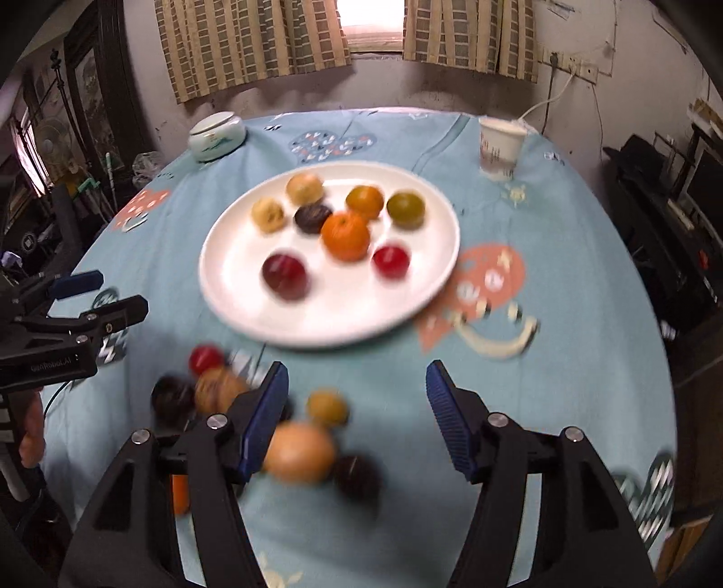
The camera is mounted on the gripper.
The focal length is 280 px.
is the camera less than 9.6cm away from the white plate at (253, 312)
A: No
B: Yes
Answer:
A
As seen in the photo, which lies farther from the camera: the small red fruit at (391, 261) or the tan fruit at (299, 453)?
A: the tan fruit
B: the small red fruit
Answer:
B
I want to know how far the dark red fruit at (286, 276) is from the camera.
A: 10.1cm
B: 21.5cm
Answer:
B
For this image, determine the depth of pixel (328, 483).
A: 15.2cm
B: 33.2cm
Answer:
A
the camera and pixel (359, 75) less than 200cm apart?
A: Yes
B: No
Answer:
A
